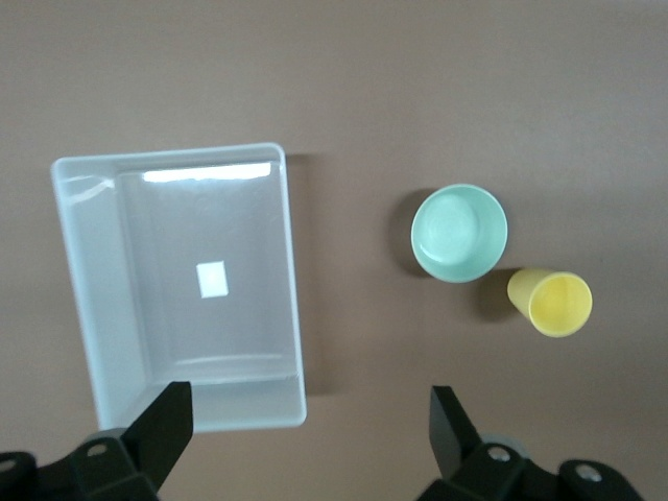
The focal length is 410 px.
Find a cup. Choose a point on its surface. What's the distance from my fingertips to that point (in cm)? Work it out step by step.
Where the fingertips would meet: pixel (311, 407), depth ~ 16.4 cm
Cup: pixel (553, 297), depth ~ 49.4 cm
Forward = object depth - fingertip depth = 49.4 - 16.4 = 33.0 cm
Right of the fingertips ~ 27.6 cm
Down from the fingertips ~ -0.9 cm
Total distance = sqrt(forward**2 + right**2 + down**2) = sqrt(33.0**2 + 27.6**2 + (-0.9)**2) = 43.0 cm
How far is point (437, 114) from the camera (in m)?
0.51
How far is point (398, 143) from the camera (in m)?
0.51
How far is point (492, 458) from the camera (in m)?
0.10
